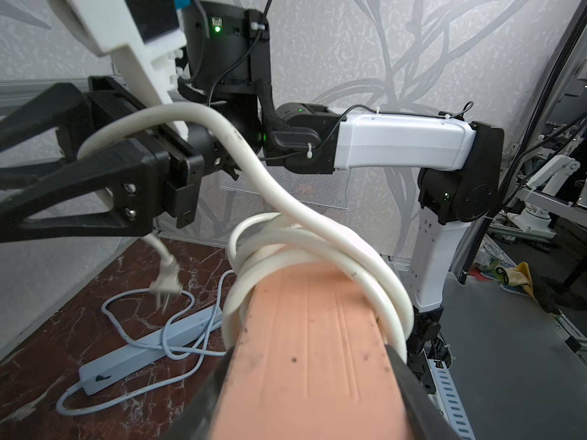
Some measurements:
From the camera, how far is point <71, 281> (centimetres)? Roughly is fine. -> 62
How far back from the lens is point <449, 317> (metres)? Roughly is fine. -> 0.64
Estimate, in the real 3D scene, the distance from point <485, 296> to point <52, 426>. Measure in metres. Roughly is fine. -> 1.01
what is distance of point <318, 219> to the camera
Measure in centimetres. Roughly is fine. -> 10
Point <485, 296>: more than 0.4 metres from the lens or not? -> Yes.
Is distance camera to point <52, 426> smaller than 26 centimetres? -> No.
